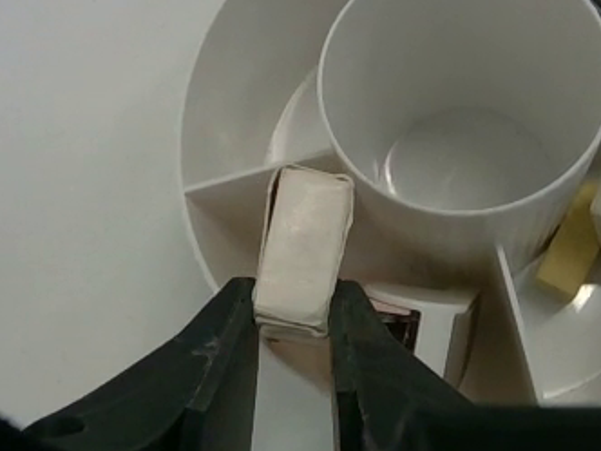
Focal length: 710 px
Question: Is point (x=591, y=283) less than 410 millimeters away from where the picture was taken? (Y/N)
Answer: Y

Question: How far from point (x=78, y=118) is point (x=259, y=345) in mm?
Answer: 230 millimeters

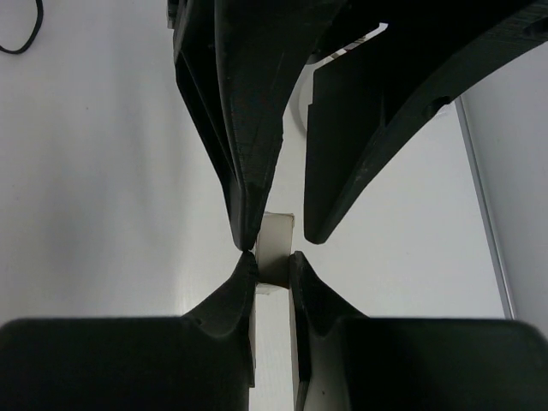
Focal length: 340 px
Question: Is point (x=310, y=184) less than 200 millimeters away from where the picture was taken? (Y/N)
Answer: Y

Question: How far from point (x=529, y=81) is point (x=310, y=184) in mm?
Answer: 632 millimeters

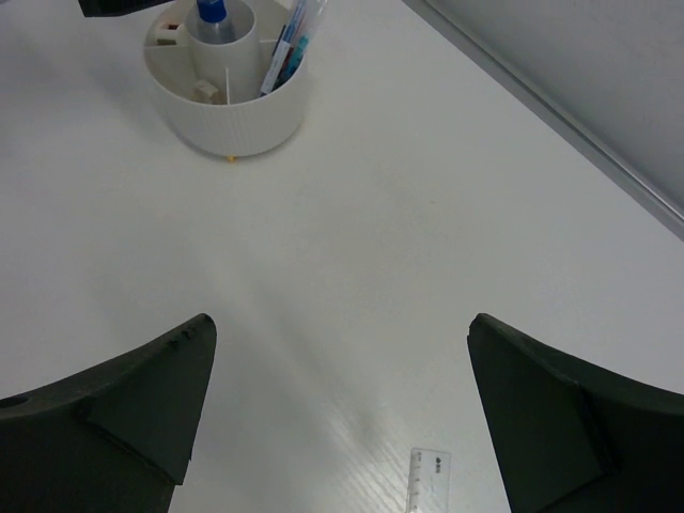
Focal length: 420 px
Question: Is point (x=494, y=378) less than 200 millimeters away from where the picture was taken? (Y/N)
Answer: Y

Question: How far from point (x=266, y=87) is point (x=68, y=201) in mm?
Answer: 228 millimeters

